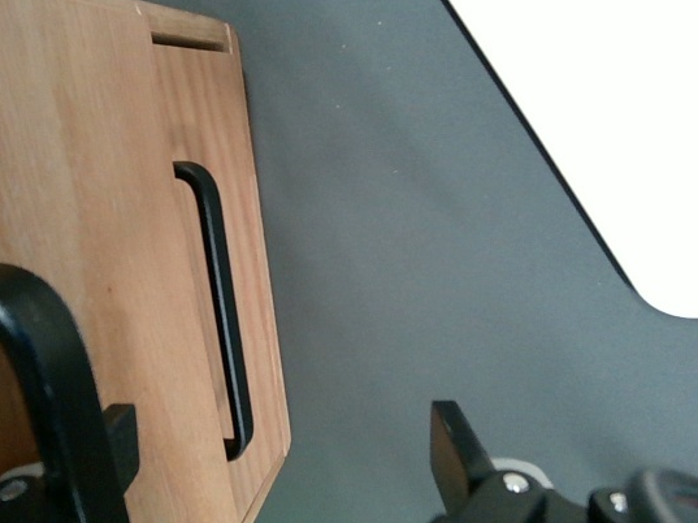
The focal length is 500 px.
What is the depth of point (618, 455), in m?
0.35
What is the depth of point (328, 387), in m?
0.41
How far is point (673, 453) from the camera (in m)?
0.34
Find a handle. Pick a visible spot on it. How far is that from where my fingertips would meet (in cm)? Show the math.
Where the fingertips would meet: pixel (280, 410), depth: about 15.5 cm
Handle: pixel (194, 173), depth: about 24.3 cm
Forward = object depth - fingertip depth = 24.3 - 15.5 = 8.8 cm
Right of the fingertips: about -4.7 cm
Down from the fingertips: about -8.5 cm
Distance = sqrt(forward^2 + right^2 + down^2) = sqrt(8.8^2 + (-4.7)^2 + (-8.5)^2) = 13.1 cm
